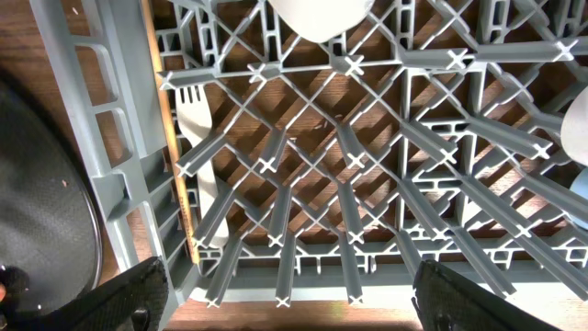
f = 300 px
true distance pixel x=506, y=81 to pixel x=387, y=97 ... 0.088 m.
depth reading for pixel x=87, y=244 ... 0.313 m.
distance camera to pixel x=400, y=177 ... 0.261 m.
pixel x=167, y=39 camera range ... 0.234 m.
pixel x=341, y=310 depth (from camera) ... 0.326 m.
